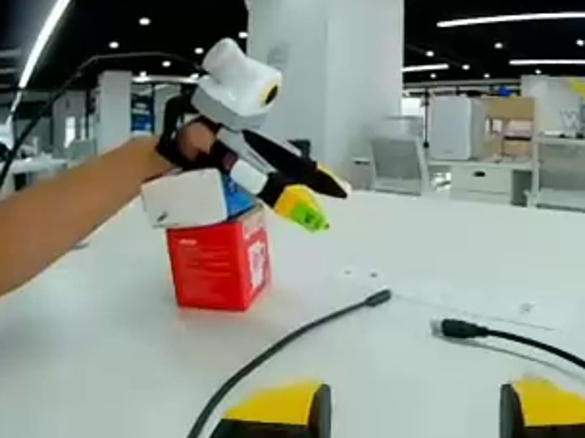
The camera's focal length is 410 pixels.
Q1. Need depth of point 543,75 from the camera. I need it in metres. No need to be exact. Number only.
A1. 4.3

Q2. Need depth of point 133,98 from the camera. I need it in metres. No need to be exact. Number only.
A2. 6.0

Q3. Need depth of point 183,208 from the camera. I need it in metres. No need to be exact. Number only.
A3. 0.4

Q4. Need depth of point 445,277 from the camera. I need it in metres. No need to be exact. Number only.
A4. 0.5

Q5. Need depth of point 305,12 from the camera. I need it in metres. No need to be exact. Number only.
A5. 3.1

